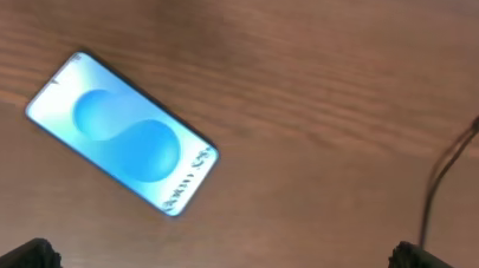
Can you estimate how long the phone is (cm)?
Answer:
15.5cm
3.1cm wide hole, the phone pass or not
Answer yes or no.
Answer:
no
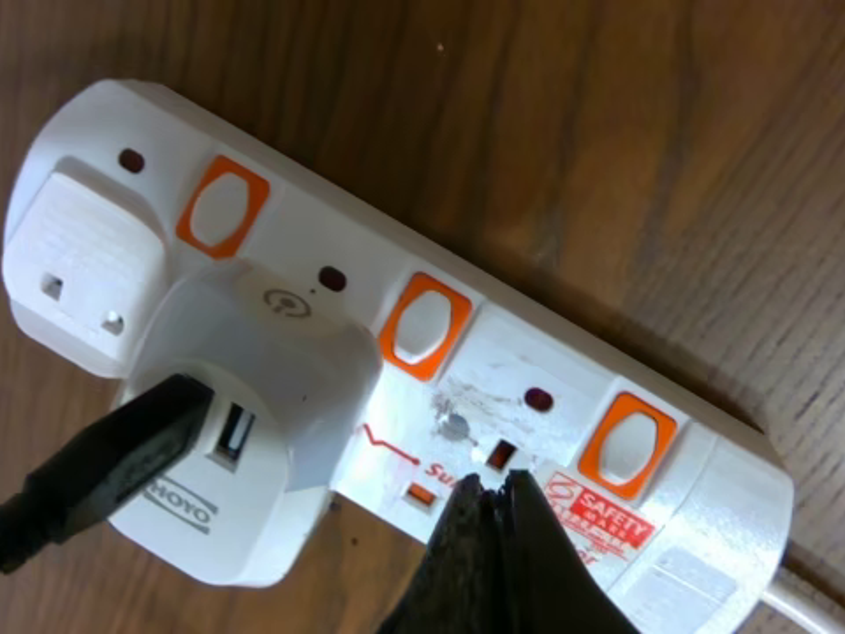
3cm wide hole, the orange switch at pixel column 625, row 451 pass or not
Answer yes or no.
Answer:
yes
